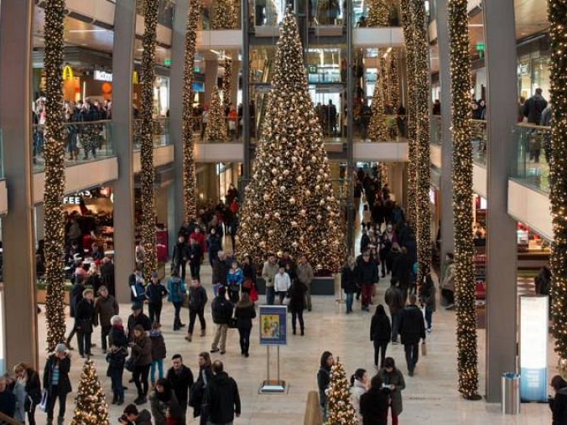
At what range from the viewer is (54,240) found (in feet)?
53.9

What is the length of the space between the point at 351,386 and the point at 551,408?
2.92 metres

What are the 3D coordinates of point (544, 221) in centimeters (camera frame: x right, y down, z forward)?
(375, 13, 1419)

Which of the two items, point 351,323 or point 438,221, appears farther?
point 438,221

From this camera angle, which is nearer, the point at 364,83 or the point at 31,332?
the point at 31,332

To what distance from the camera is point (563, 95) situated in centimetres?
1041

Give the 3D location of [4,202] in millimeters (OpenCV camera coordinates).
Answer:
(-4701, -170, 16688)

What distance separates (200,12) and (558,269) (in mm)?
28941

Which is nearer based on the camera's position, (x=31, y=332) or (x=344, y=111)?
(x=31, y=332)

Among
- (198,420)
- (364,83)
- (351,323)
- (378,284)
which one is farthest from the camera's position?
(364,83)

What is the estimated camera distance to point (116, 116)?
84.2ft

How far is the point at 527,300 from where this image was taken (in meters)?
15.4

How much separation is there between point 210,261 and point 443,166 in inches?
287

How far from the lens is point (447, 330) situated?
21816mm

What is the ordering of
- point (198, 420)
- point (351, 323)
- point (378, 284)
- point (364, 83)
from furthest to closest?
point (364, 83)
point (378, 284)
point (351, 323)
point (198, 420)

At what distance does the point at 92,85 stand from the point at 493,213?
30.2 meters

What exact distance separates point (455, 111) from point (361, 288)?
848 cm

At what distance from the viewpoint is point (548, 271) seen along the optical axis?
21.4 meters

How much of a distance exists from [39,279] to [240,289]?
6.76 meters

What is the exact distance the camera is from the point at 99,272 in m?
23.0

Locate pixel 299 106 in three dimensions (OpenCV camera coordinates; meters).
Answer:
(0.41, -2.83, 26.31)

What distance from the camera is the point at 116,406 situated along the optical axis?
16244 millimetres

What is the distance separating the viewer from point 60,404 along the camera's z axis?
14988mm
